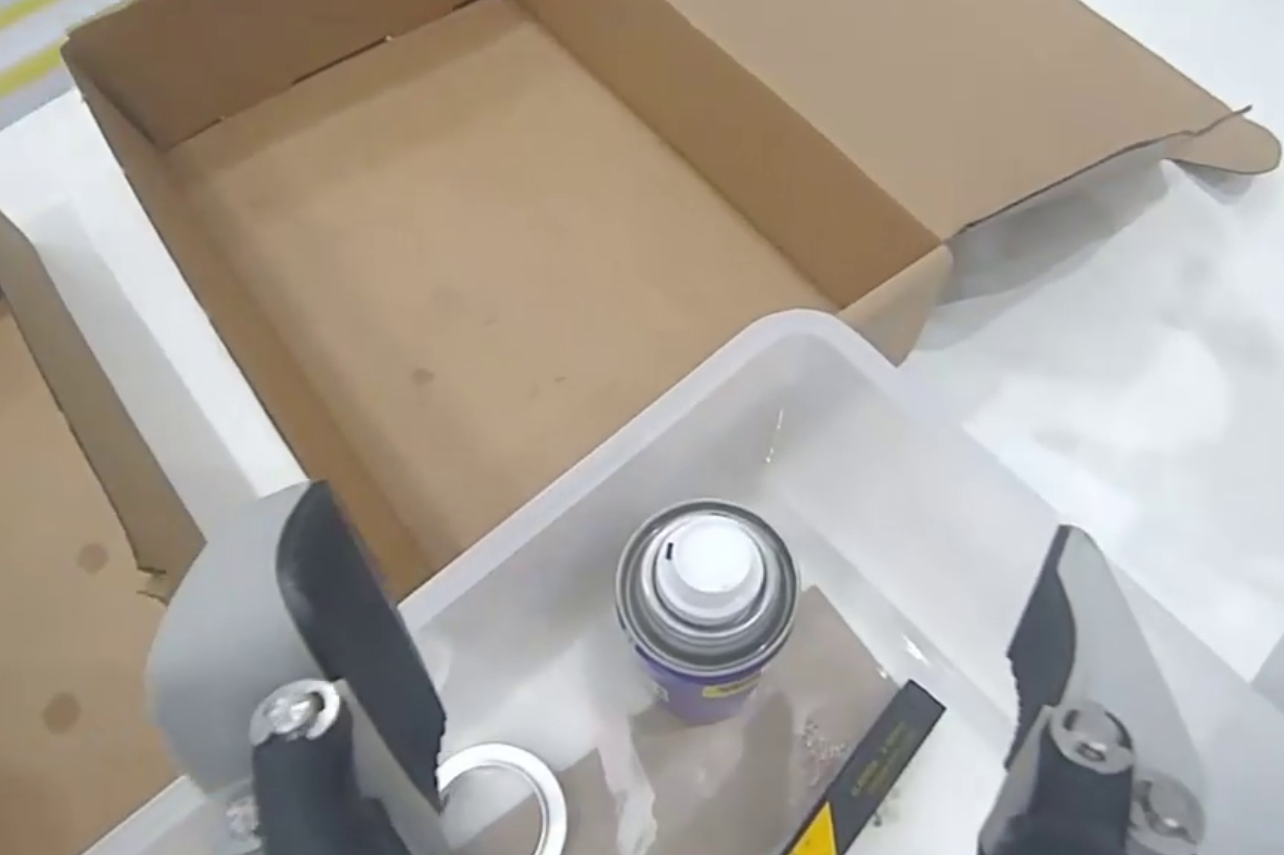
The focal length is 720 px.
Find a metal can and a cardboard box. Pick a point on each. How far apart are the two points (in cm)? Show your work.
Metal can: pixel (704, 579), depth ≈ 14.7 cm
Cardboard box: pixel (472, 153), depth ≈ 34.3 cm
Difference across the image ≈ 21.5 cm
Depth difference = 34.3 − 14.7 = 19.6 cm
Total distance = √(difference across the image² + depth difference²) = √(21.5² + 19.6²) = 29.1 cm
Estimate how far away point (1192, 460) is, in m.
0.29
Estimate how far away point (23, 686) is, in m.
0.24
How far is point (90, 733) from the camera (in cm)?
23.8
